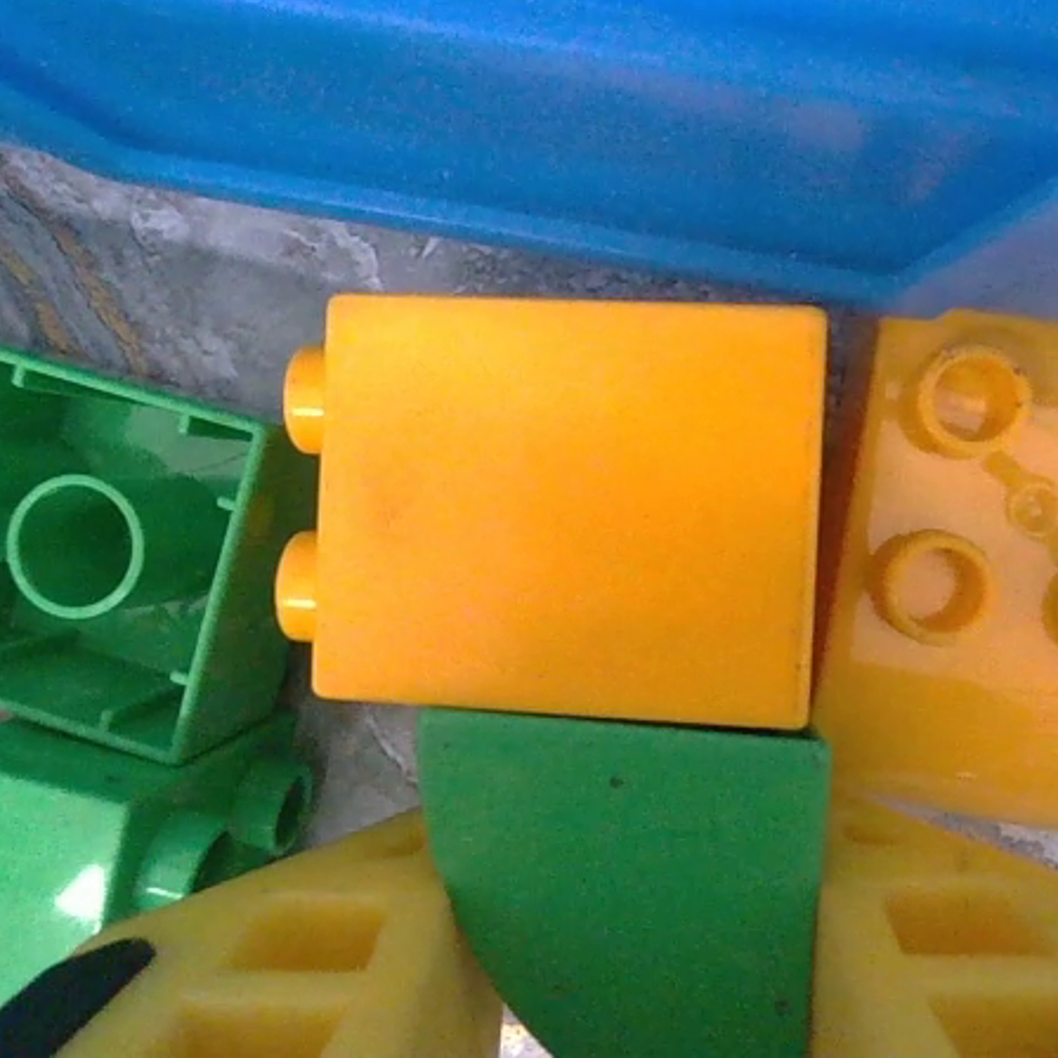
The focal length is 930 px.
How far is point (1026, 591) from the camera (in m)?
0.080
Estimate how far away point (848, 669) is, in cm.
8.2
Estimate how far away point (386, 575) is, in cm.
7.1
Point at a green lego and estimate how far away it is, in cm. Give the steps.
Location: (624, 882)
Edges: (441, 879), (818, 905)
Size in the image = √((818 - 441)² + (905 - 879)²) = 378 px
Actual size ≈ 2.9 cm
Depth = focal length · actual size / size in the image = 930 · 2.9 / 378 = 7.1 cm
